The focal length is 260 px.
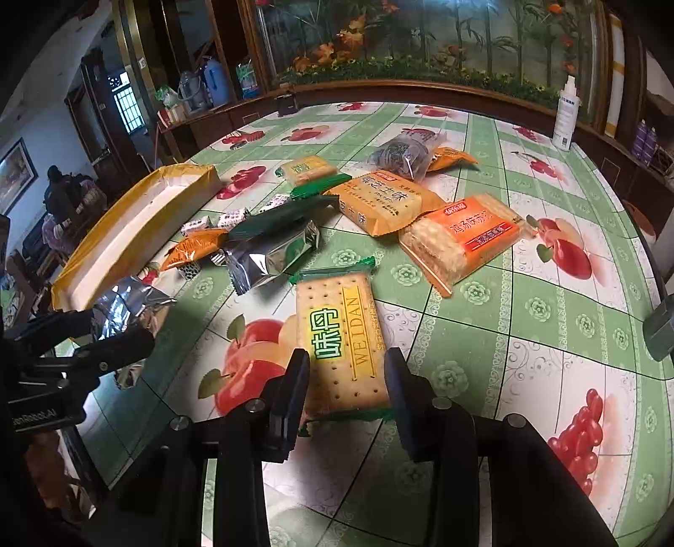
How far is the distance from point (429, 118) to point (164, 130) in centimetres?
207.9

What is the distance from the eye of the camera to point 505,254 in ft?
0.60

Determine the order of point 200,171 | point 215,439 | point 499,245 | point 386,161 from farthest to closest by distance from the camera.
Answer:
point 200,171 > point 386,161 > point 499,245 > point 215,439

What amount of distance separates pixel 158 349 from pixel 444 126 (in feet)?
1.74

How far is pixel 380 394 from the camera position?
0.11 meters

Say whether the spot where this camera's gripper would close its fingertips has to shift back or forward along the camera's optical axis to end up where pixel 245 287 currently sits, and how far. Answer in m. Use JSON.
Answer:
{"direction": "forward", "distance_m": 0.034}

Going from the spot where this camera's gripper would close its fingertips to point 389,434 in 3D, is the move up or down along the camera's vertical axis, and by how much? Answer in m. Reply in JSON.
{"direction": "down", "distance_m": 0.040}

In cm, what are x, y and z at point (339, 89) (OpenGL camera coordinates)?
(-2.3, 101.3, -102.3)

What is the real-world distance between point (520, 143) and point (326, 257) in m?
0.43

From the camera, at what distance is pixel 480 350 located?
0.14 m

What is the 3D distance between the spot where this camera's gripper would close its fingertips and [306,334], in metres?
0.03

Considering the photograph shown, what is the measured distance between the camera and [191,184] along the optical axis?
0.874ft

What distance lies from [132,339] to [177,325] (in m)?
0.08

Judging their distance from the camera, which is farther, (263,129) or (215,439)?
(263,129)

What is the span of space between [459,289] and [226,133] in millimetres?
1687

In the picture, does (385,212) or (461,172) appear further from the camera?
(461,172)

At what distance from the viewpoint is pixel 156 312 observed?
12.3cm

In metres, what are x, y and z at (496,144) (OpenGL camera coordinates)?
(0.254, 0.241, -0.325)

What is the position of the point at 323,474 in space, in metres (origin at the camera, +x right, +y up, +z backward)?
(-0.011, -0.097, -0.111)

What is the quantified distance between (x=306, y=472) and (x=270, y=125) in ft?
2.12

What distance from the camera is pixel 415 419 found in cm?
7.1

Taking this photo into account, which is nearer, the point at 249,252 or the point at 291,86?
the point at 249,252

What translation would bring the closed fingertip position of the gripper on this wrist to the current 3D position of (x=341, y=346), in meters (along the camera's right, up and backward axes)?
(-0.002, 0.008, -0.002)

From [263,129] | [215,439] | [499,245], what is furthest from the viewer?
[263,129]

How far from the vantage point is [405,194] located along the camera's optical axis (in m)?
0.21

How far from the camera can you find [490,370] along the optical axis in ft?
0.43

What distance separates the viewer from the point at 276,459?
0.212 ft
